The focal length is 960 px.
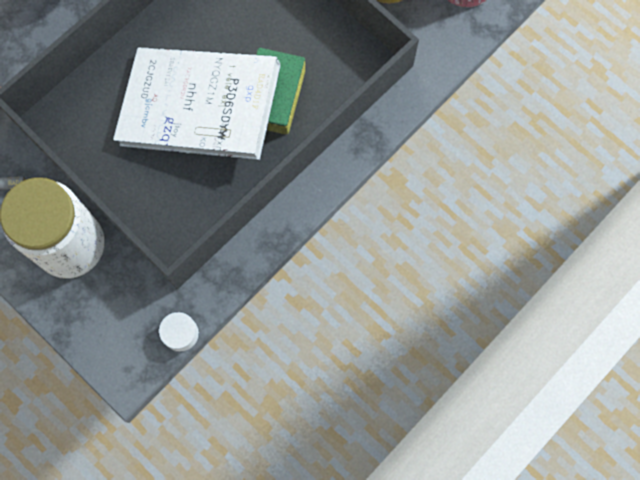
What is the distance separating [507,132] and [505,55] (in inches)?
6.51

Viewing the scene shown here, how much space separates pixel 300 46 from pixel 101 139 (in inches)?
10.67

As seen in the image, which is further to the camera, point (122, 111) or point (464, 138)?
point (464, 138)

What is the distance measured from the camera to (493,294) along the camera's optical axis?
1.811 meters

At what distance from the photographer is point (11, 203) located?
999 mm

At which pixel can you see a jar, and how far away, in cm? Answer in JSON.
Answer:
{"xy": [51, 227], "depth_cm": 99.2}

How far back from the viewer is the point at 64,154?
1.158m

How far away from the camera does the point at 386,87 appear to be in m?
1.163

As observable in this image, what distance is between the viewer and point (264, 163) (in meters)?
1.154

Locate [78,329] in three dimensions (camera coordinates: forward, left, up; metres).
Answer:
(1.108, 0.280, -0.104)

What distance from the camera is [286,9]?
120.5cm

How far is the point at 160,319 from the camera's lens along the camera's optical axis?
111.1 centimetres

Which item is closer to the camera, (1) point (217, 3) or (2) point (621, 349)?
(2) point (621, 349)

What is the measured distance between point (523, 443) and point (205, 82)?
73.2 centimetres

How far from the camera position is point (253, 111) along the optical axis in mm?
1108

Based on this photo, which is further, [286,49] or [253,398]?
[253,398]

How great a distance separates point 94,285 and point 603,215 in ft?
3.595

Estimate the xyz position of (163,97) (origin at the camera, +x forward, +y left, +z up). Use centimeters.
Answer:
(114.2, 18.7, 17.0)
